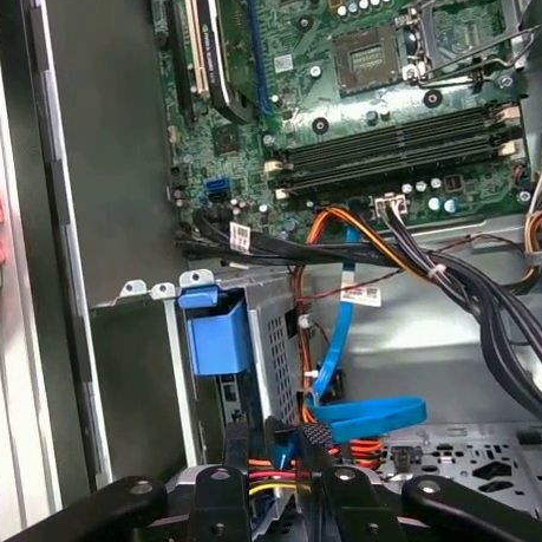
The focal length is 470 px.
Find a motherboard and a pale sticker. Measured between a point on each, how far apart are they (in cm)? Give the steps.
Motherboard: pixel (319, 90), depth ≈ 33.4 cm
Pale sticker: pixel (282, 63), depth ≈ 34.3 cm
Offset in the image plane ≈ 3.5 cm
Depth offset = 34.3 - 33.4 = 0.9 cm
Straight-line distance = √(offset in the image plane² + depth offset²) = √(3.5² + 0.9²) = 3.6 cm
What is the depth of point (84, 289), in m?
0.23
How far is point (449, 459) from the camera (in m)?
0.30
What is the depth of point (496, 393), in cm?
31.7
